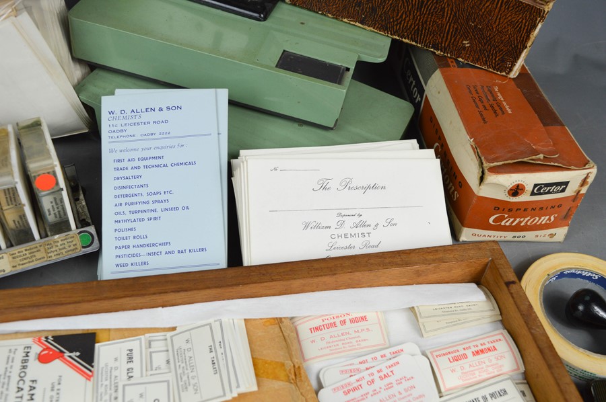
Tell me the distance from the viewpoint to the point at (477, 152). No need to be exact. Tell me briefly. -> Somewhere near 0.51 m.
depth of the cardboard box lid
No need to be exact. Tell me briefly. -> Roughly 0.53 m.
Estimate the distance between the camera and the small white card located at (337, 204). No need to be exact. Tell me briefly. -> About 0.51 m from the camera.
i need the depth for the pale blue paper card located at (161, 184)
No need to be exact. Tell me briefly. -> Estimated at 0.50 m.
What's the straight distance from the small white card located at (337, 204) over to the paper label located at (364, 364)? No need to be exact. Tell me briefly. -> Roughly 0.10 m in a straight line.
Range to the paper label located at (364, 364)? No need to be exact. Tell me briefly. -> Approximately 0.46 m.
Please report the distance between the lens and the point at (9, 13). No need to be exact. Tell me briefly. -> That's 0.49 m.
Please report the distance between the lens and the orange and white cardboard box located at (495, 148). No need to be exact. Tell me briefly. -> Depth: 0.51 m.
